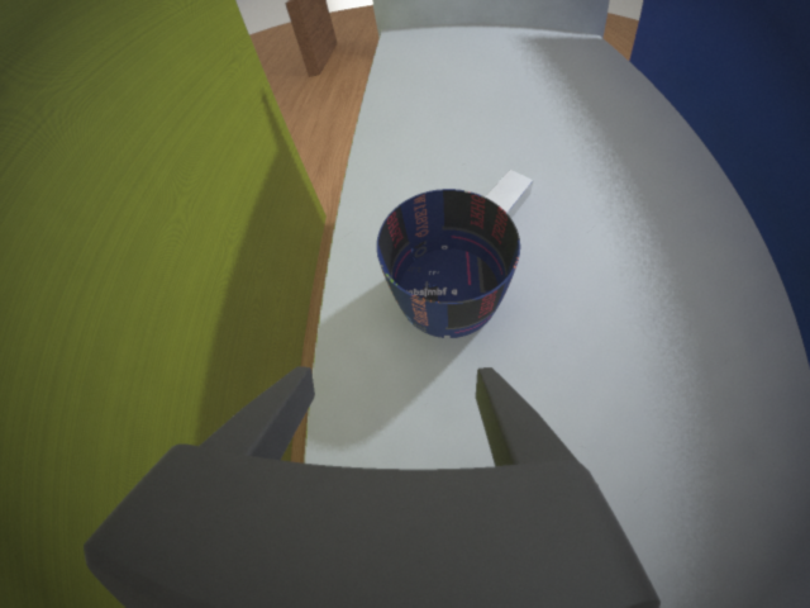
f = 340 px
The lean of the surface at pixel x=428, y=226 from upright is 5 deg.
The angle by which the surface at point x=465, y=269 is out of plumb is 90 deg.
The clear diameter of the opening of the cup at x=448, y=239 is 0.09 m.
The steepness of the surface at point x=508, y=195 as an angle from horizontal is 0 deg.
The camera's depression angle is 62 deg.
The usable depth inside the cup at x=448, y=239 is 0.07 m.
